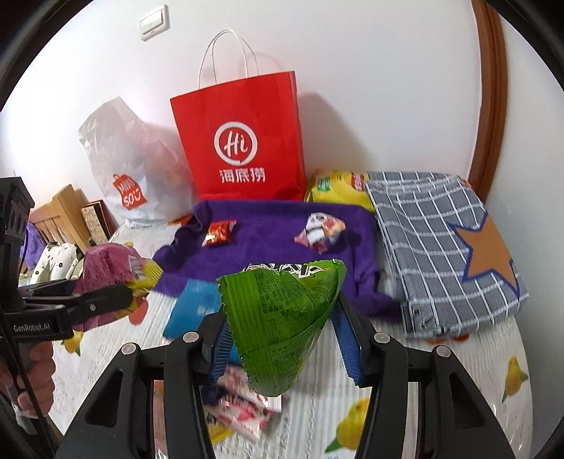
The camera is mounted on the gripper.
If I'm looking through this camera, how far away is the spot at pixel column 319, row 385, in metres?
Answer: around 0.198 metres
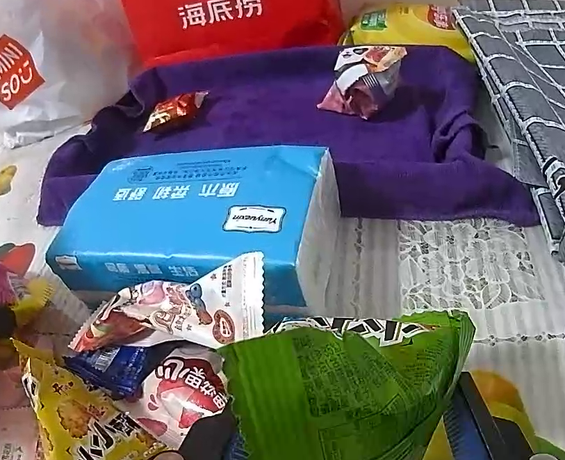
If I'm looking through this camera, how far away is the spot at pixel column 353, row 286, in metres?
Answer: around 0.225 metres
